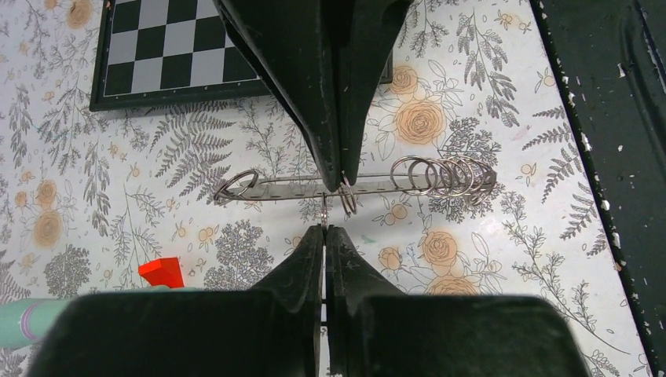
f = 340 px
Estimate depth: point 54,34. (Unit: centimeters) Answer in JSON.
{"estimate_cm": 41.6}
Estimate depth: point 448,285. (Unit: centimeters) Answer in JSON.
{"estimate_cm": 26.0}
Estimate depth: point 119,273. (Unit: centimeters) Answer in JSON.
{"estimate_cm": 33.8}
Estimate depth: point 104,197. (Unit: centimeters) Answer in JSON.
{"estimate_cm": 35.8}
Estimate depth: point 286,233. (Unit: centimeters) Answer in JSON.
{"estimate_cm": 30.0}
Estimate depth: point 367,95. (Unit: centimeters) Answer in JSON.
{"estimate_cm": 10.1}
